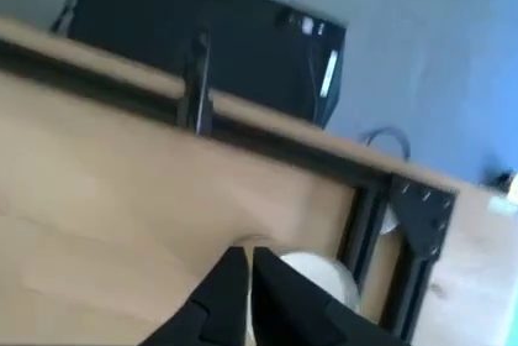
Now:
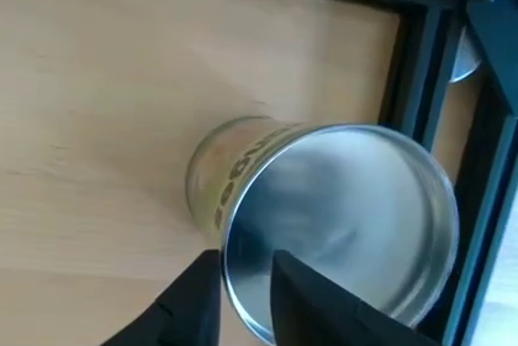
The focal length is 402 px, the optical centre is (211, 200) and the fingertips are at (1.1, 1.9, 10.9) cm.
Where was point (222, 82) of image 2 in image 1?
[247, 212]
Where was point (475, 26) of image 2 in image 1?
[394, 204]
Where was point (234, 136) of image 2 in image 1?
[249, 244]
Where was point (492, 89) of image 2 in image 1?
[406, 241]
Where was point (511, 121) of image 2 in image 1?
[417, 260]
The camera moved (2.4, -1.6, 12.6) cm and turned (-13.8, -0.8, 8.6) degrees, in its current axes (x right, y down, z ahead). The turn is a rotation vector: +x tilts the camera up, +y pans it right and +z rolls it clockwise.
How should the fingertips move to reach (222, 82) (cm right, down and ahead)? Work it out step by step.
In image 1: (247, 212)
Lens distortion: small
With the camera's turn undone = (247, 212) rotated by (13.8, 0.8, -8.6) degrees = (248, 108)
Disparity in x = 248 - 222 = 26 px
Pixels from centre = 248 - 211 = 37 px
Depth = (focal length × move right - pixels from centre × move ahead) / disparity = (402 × 2.4 - 37 × 12.6) / 26 = (964.8 - 466.2) / 26 = 498.6 / 26 = 19.2 cm
Right of the camera = (x - centre x) × depth / focal length = (222 - 211) × 19.2 / 402 = 0.5 cm
Down from the camera = (y - centre y) × depth / focal length = (82 - 200) × 19.2 / 402 = -5.6 cm
From the fingertips = (right, down, depth) - fingertips = (0.5, -5.6, 19.2) - (1.1, 1.9, 10.9) = (-0.6, -7.5, 8.3) cm
Between the fingers? no
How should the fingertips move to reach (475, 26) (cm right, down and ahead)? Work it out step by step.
In image 1: (394, 204)
Lens distortion: small
With the camera's turn undone = (394, 204) rotated by (13.8, 0.8, -8.6) degrees = (399, 76)
Disparity in x = 399 - 475 = -76 px
Pixels from centre = 399 - 211 = 188 px
Depth = (focal length × move right - pixels from centre × move ahead) / disparity = (402 × 2.4 - 188 × 12.6) / (-76) = (964.8 - 2368.8) / (-76) = -1404 / (-76) = 18.5 cm
Right of the camera ≈ 12.4 cm
Down from the camera ≈ -8.1 cm
From the fingertips = (right, down, depth) - fingertips = (12.4, -8.1, 18.5) - (1.1, 1.9, 10.9) = (11.3, -10.0, 7.6) cm
Between the fingers? no
